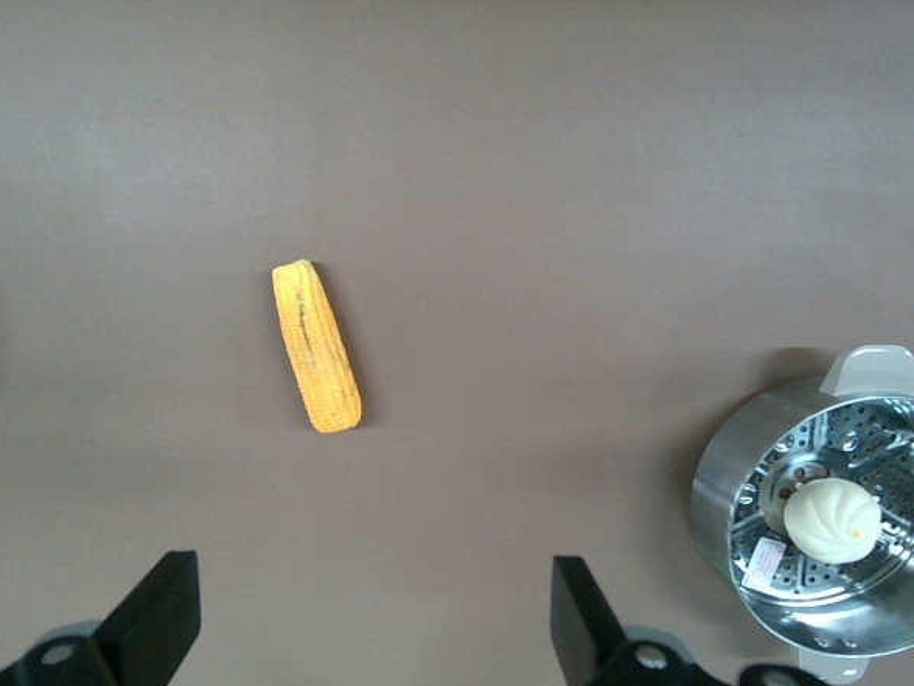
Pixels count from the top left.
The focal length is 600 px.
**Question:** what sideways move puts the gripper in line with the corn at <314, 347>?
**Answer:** Left: 7.6 centimetres

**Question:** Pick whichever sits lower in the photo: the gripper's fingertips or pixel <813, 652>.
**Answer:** Pixel <813, 652>

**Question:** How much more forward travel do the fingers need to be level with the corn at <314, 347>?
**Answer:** 35.6 centimetres

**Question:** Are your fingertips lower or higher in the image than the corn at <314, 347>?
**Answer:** Lower

